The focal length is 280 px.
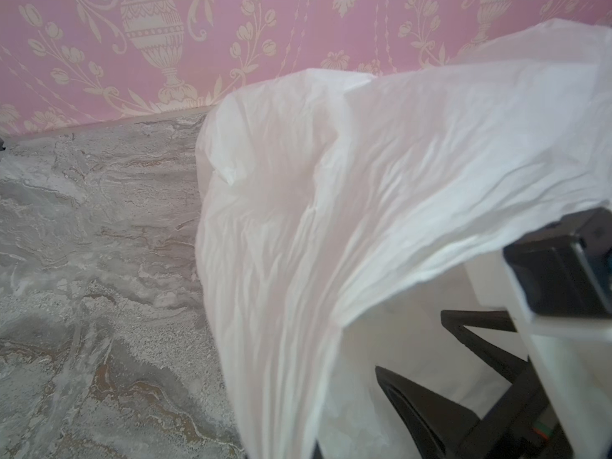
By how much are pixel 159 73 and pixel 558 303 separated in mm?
529

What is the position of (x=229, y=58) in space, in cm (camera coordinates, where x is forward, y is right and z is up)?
(44.6, -12.6, 25.8)

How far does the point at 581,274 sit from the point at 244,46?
486mm

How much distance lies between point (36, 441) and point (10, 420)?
0.035 m

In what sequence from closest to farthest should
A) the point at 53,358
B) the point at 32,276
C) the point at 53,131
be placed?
1. the point at 53,358
2. the point at 32,276
3. the point at 53,131

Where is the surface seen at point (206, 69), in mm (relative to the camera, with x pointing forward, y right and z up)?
(450, -164, 245)

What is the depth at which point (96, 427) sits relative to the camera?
0.236 m

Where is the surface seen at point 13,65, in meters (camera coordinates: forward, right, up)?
(0.372, -0.422, 0.221)

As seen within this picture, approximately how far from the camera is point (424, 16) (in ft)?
1.591

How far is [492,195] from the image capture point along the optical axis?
0.082 metres

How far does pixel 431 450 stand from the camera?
0.166 m

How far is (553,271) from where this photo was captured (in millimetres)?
90

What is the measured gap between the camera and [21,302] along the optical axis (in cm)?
28.6

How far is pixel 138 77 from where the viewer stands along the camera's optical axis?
43.0 cm

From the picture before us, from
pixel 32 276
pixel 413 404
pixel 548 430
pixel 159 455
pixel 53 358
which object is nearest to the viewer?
pixel 548 430

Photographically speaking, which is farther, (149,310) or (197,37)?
(197,37)

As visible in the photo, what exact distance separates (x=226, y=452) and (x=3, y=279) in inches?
12.41

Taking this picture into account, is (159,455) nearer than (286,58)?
Yes

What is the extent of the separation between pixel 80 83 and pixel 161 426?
0.472 metres

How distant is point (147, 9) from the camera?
370mm

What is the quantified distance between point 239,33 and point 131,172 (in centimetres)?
25.5

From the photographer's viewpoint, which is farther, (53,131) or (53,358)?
(53,131)

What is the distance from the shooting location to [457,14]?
500 millimetres
